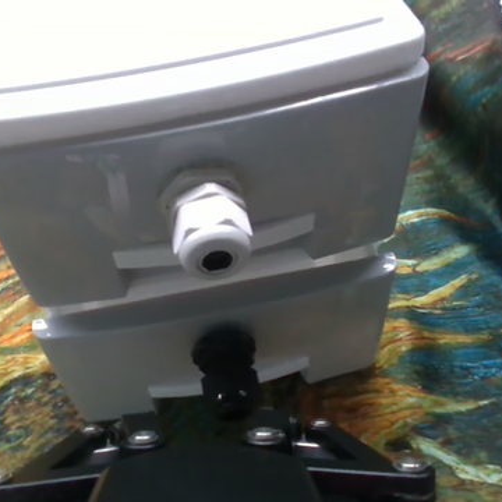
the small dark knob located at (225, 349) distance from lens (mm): 288
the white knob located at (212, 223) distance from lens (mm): 213
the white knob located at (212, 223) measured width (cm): 3
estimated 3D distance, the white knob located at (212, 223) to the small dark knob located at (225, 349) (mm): 93
